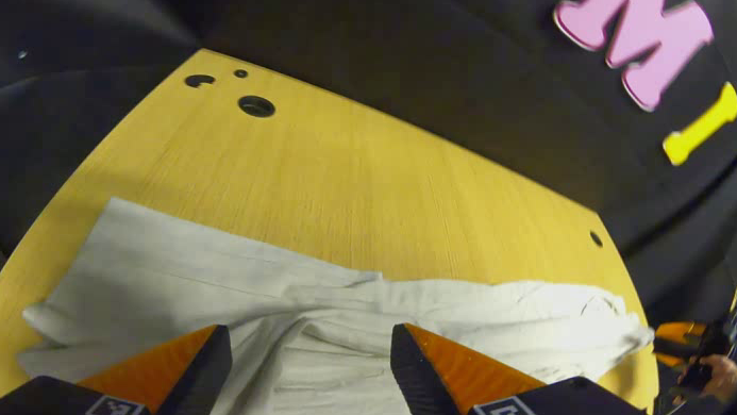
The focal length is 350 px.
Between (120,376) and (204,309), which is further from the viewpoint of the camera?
(204,309)

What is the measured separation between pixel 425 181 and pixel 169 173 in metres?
0.352

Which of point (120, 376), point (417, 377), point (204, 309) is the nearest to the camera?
point (120, 376)

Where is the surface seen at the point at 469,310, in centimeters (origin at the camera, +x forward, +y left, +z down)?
(33.9, -11.0, 12.4)

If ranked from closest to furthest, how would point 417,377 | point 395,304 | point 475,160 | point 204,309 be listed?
point 417,377, point 204,309, point 395,304, point 475,160

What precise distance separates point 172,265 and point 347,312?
0.457 feet

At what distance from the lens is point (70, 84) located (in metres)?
0.314

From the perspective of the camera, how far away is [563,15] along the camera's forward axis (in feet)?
1.166

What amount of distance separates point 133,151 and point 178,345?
0.852ft

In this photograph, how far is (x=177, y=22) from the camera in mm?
392

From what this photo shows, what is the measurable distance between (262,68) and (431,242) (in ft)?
1.375

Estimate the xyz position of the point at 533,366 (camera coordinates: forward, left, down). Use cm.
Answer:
(30.5, -18.7, 19.8)

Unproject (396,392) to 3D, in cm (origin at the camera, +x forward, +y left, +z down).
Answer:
(22.5, -2.7, 16.0)

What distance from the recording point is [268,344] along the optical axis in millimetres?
209

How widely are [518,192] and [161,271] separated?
25.86 inches

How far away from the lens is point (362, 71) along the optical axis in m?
0.506

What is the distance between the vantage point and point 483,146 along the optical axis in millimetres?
642

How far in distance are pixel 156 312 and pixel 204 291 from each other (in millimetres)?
41

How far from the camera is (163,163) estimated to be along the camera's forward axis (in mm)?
282

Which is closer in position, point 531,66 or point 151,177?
point 151,177

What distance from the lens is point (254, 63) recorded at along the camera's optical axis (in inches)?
19.14

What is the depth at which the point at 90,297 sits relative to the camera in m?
0.162

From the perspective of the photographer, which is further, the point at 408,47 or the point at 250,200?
the point at 408,47
